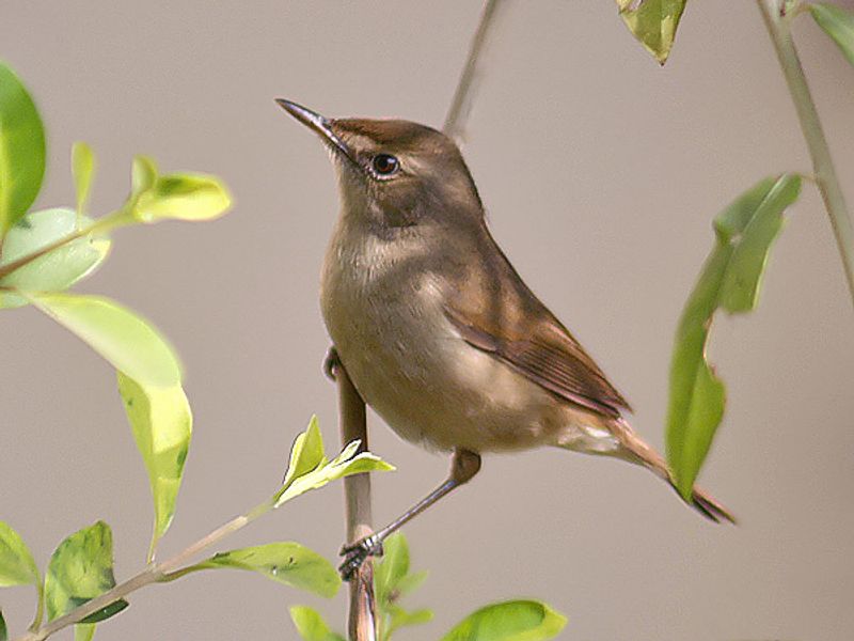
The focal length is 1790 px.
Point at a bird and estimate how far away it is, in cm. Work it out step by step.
Pixel: (449, 319)
Edges: (280, 98), (715, 521)
Apparent size = √((715 - 280)² + (521 - 98)²) = 607 px
Real size ≈ 13.6 cm
Distance from the camera = focal length × real size / apparent size = 1790 × 13.6 / 607 = 40.1 cm
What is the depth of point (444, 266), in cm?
40.6
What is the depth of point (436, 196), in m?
0.407
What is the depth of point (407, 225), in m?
0.407
